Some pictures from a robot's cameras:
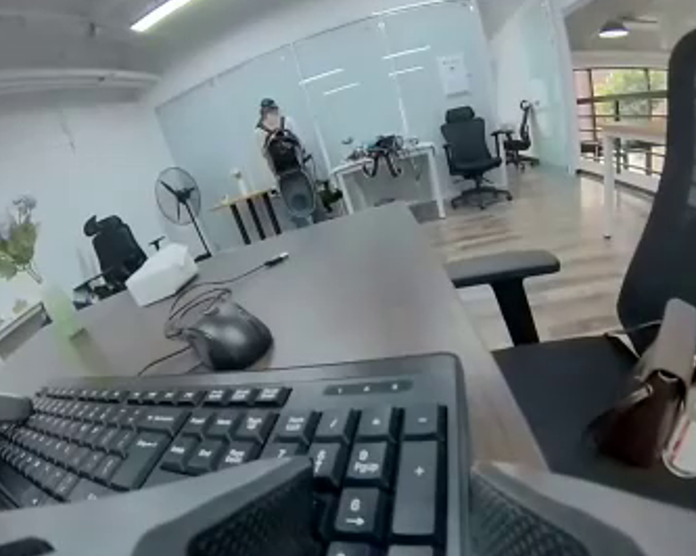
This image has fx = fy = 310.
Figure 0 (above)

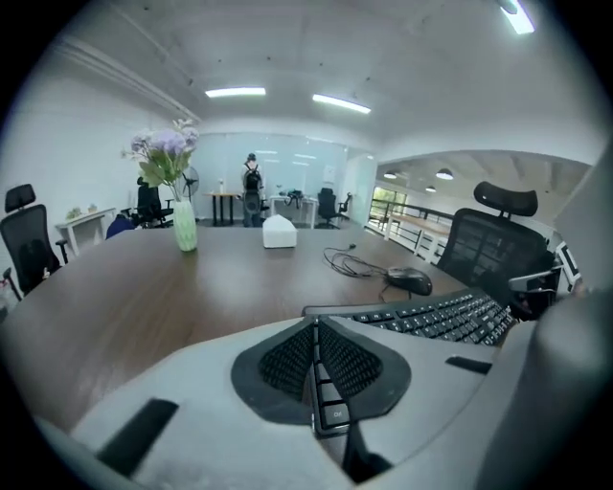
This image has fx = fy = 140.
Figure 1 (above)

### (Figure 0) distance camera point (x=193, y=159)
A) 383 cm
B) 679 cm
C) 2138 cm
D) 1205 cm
A) 383 cm

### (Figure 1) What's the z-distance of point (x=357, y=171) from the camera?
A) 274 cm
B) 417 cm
B) 417 cm

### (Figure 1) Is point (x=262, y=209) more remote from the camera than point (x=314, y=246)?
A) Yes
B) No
A) Yes

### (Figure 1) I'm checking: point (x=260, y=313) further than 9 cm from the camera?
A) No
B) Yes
B) Yes

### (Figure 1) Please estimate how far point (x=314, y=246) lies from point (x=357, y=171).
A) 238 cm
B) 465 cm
B) 465 cm

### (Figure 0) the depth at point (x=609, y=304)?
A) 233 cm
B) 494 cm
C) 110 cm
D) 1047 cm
C) 110 cm

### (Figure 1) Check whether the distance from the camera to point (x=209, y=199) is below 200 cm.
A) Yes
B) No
B) No

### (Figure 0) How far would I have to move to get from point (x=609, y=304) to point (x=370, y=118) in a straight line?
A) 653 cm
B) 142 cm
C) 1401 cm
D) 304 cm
D) 304 cm

